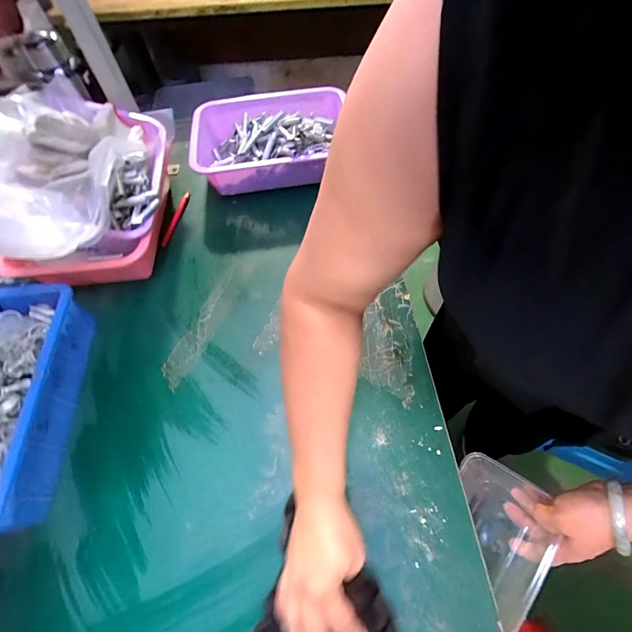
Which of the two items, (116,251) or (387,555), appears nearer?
(387,555)

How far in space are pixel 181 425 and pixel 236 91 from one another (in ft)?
6.818

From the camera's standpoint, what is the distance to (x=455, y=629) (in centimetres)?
31.8

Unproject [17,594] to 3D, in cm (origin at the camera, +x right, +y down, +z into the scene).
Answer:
(-31.4, 29.3, 34.9)

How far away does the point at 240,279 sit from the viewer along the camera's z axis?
544mm

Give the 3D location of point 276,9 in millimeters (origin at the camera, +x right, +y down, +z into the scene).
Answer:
(-123, -963, 1041)

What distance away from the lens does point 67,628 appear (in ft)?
1.103

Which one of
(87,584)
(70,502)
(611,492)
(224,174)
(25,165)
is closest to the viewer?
(611,492)

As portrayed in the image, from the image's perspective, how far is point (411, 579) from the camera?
338 millimetres

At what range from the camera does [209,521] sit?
1.237 ft

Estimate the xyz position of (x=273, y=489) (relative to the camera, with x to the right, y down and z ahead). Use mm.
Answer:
(-50, 203, 387)

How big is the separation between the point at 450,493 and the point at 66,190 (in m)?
0.641

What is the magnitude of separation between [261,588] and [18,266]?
19.50 inches

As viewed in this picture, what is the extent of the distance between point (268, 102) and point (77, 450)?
671 millimetres

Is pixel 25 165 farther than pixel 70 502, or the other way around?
pixel 25 165

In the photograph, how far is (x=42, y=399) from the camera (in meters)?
0.393

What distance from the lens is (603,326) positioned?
17.4cm

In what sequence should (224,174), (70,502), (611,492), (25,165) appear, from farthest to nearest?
(224,174) → (25,165) → (70,502) → (611,492)

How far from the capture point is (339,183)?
0.666 feet

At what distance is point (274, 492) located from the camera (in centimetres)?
38.5

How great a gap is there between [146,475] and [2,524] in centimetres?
12.8

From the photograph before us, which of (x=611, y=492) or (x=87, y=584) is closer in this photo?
(x=611, y=492)

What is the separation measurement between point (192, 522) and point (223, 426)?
0.108 m
